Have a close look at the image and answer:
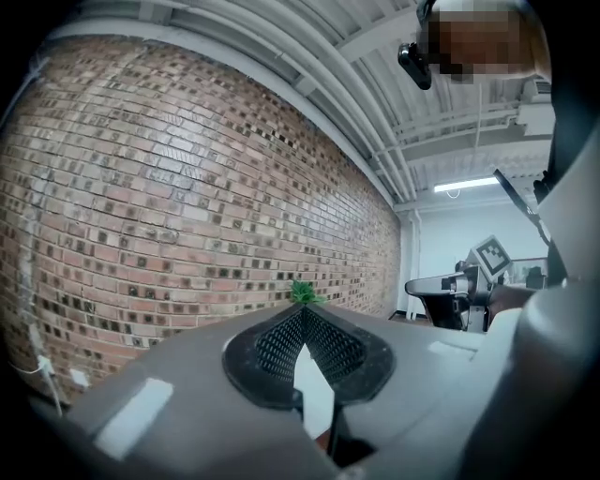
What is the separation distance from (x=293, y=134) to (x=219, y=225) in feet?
2.80

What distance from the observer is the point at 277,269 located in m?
0.81

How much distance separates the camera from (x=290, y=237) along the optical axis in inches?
34.65

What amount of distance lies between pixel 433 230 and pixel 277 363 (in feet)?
12.50

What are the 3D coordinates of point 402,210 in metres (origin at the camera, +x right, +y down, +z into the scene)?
(2.122, -0.559, 2.573)

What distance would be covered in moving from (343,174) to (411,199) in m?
2.11

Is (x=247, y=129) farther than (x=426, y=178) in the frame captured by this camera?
No

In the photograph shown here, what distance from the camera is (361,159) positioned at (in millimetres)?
1694

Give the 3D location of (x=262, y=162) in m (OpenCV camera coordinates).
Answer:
(-0.226, -0.440, 0.763)

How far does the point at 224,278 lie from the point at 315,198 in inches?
32.14

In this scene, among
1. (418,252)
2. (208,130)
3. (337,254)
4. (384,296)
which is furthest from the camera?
(418,252)

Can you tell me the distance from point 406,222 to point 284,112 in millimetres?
3581

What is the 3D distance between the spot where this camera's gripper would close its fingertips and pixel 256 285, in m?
0.69

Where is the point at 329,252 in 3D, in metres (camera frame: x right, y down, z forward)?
(0.230, 0.128, 1.138)

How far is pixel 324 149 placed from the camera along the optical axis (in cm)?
117.6

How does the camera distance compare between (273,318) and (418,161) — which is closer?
(273,318)

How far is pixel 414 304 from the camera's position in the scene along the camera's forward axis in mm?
2445

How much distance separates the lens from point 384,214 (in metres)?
2.24

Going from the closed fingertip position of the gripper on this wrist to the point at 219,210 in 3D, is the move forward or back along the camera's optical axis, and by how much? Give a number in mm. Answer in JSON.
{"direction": "forward", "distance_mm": 497}

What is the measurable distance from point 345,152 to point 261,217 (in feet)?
4.28

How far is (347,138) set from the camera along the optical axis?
5.986 feet

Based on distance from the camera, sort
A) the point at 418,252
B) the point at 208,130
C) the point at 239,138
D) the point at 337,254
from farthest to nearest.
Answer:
the point at 418,252 > the point at 337,254 > the point at 239,138 > the point at 208,130

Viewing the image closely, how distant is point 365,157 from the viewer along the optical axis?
2.14 meters

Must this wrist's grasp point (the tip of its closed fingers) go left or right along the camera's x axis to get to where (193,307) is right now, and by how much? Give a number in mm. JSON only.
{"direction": "left", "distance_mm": 487}

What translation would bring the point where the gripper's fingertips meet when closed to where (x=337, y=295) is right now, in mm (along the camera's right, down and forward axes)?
(312, 474, 1083)

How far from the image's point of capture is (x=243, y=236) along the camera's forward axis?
0.68m

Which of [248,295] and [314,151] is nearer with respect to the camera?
[248,295]
